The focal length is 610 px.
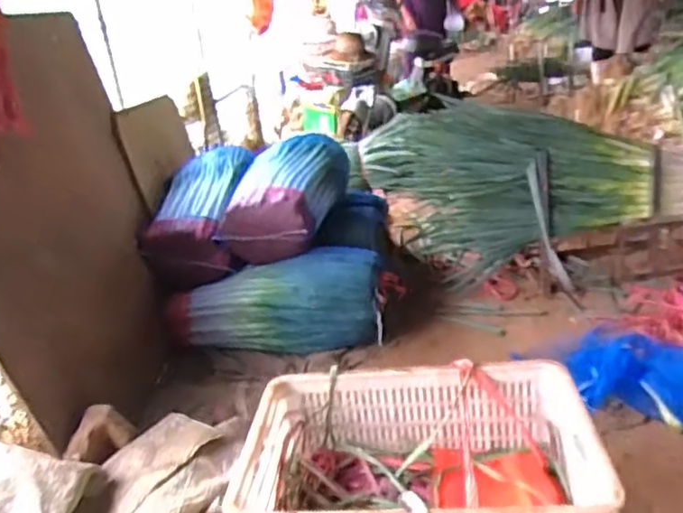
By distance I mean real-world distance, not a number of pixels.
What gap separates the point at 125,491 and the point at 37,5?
119.2 cm

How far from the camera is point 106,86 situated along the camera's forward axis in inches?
71.41

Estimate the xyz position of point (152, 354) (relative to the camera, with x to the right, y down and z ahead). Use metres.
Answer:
(-0.522, 0.270, 1.675)

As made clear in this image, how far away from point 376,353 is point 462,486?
645mm

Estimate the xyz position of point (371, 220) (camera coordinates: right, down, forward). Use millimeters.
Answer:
(91, -109, 1876)

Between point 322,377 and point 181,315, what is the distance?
735 mm

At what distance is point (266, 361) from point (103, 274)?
49.3cm

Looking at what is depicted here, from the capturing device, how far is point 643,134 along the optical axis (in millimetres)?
2595

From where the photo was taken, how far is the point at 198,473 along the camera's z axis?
3.730 feet

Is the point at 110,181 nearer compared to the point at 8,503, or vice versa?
the point at 8,503

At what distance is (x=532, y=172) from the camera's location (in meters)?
1.760

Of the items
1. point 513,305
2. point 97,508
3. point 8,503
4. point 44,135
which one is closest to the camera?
point 8,503

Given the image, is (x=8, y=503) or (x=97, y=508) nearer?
(x=8, y=503)

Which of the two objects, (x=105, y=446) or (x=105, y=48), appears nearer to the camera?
(x=105, y=446)

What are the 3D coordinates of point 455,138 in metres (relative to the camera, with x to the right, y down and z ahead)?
(0.328, -0.340, 1.773)

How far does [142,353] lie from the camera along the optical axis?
5.397 feet

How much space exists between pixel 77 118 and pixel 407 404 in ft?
3.724

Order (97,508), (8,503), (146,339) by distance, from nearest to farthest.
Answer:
(8,503)
(97,508)
(146,339)

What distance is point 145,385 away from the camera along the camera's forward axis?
62.94 inches

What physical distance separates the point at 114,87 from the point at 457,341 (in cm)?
127.6

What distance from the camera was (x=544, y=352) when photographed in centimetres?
151.0

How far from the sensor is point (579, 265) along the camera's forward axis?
6.589 ft

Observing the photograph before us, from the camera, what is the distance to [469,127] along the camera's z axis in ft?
5.733
